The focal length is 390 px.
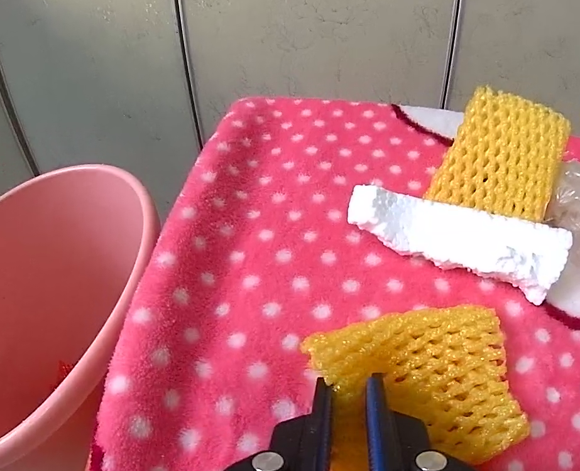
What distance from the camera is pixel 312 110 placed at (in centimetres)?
25.7

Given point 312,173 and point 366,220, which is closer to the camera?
point 366,220

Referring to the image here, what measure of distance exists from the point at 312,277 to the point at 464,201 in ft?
0.266

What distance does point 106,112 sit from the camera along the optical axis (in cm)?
59.1

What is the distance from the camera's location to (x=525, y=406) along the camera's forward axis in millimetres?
113

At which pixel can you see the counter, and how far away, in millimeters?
(247, 277), 167 millimeters

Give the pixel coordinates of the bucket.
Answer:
[15,314]

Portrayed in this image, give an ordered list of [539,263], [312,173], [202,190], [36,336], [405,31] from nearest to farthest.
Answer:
[539,263] < [202,190] < [312,173] < [36,336] < [405,31]

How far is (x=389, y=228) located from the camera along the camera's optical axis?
0.160m

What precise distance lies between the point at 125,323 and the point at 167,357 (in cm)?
2.2

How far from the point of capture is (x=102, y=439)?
104 mm

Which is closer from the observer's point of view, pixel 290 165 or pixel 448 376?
pixel 448 376

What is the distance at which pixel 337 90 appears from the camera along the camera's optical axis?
1.829 ft

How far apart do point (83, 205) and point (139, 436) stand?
207 millimetres

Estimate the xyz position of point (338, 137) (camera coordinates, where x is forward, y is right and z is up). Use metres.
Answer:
(0.238, 0.029, 0.062)

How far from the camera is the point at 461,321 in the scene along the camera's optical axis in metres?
0.129

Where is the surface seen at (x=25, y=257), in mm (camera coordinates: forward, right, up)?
(272, -226, -9)

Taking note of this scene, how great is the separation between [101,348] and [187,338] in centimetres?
3.9

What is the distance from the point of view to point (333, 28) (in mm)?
492
